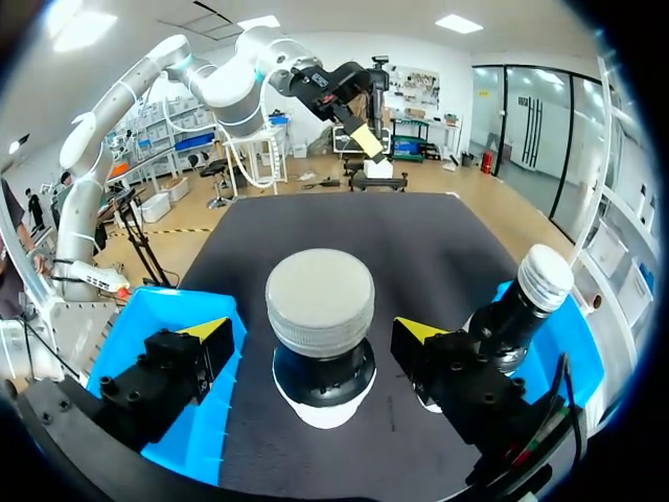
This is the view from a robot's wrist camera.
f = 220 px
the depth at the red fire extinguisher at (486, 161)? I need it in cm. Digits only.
312.0

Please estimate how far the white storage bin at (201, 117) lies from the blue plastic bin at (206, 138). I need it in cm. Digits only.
46.2

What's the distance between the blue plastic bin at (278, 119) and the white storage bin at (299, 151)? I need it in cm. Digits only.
109.2

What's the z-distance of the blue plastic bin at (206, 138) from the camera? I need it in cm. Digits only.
324.5

